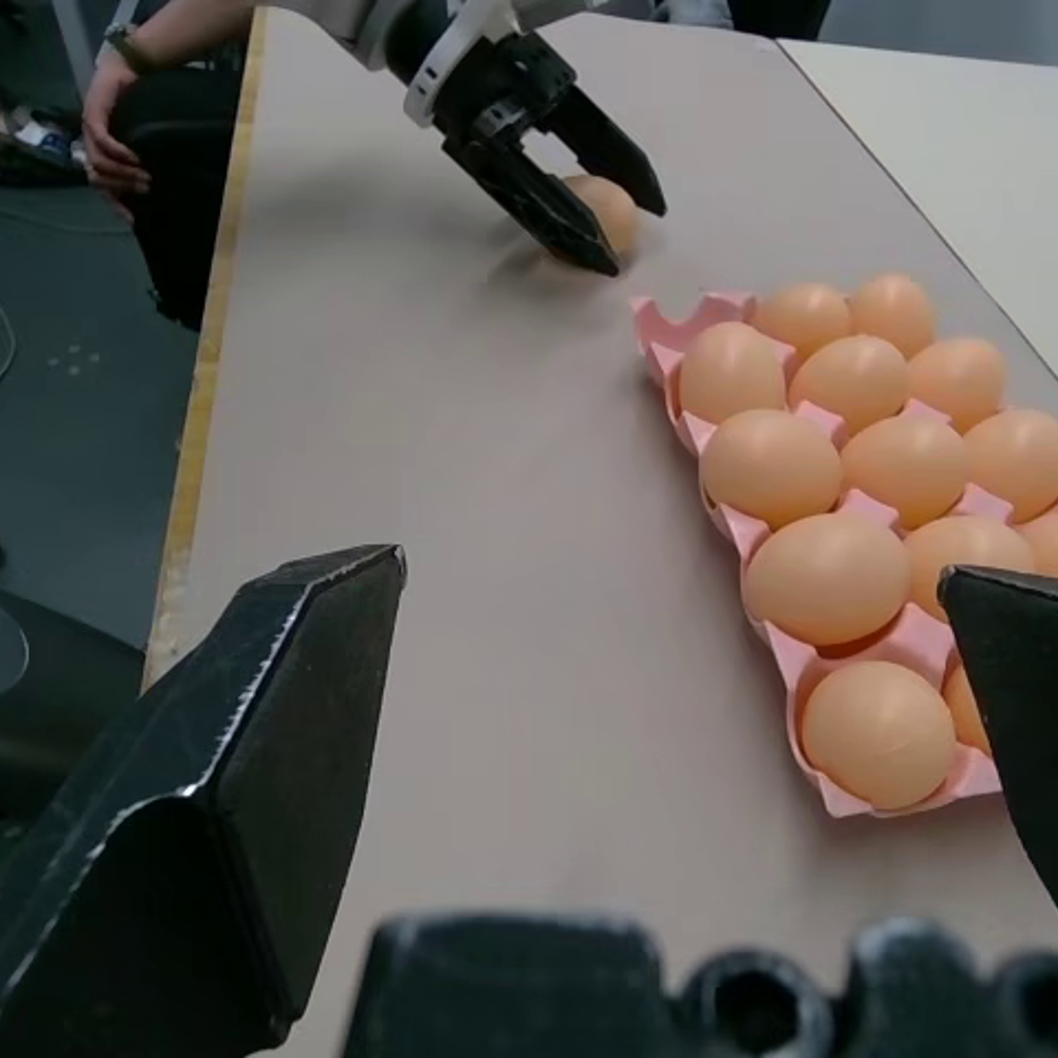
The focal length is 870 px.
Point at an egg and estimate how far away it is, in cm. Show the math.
Pixel: (876, 726)
Edge pixels: (816, 689), (946, 776)
Span in pixels = √((946 - 816)² + (776 - 689)²) = 156 px
Actual span ≈ 4.0 cm
Depth = focal length · actual span / span in pixels = 870 · 4.0 / 156 = 22.3 cm
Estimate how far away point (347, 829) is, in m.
0.080
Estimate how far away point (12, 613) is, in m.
0.403
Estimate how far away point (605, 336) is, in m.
0.393
